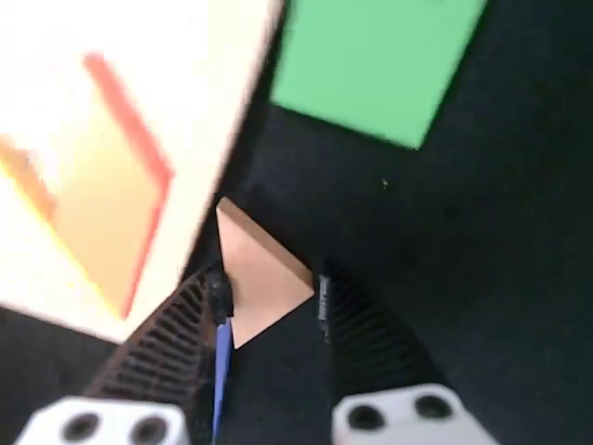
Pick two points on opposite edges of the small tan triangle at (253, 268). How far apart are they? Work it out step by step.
True size: about 2.3 cm
Edges: (226, 273), (301, 262)
Size in the image = sqrt((301 - 226)^2 + (273 - 262)^2) = 76 px
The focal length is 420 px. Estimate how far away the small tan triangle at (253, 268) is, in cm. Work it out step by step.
Depth = focal length * true size / size in the image = 420 * 2.3 / 76 = 12.7 cm
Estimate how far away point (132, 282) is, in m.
0.13
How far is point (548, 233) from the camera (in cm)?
12.5
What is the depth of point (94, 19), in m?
0.10
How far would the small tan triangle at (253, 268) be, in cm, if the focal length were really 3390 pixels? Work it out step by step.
Depth = focal length * true size / size in the image = 3390 * 2.3 / 76 = 102.6 cm
